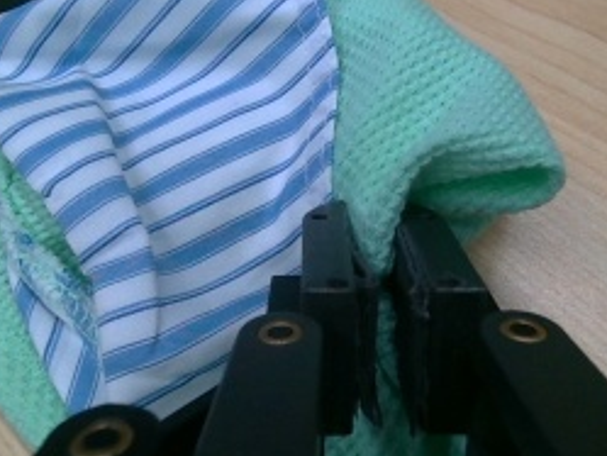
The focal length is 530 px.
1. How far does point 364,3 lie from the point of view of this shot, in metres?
0.110
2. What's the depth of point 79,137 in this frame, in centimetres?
10.0
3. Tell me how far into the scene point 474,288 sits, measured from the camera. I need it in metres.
0.072
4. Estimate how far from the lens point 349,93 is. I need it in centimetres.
10.3
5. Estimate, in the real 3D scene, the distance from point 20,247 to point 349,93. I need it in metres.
0.068
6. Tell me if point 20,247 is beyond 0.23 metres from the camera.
No
